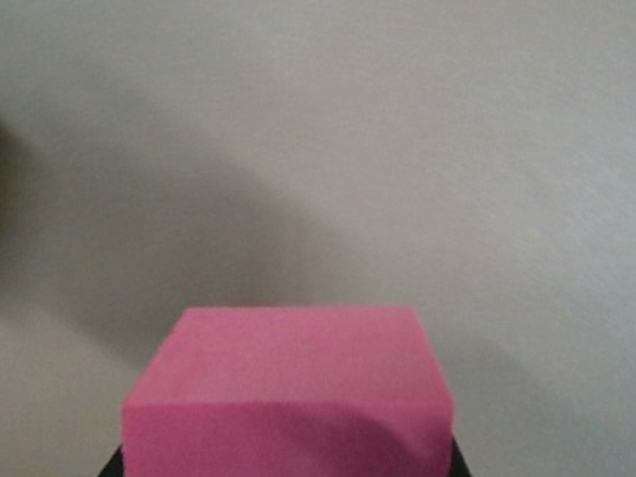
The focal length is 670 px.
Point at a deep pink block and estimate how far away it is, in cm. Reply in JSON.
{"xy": [287, 431], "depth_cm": 11.6}
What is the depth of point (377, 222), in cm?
23.7
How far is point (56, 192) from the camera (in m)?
0.240
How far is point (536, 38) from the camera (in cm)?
22.4
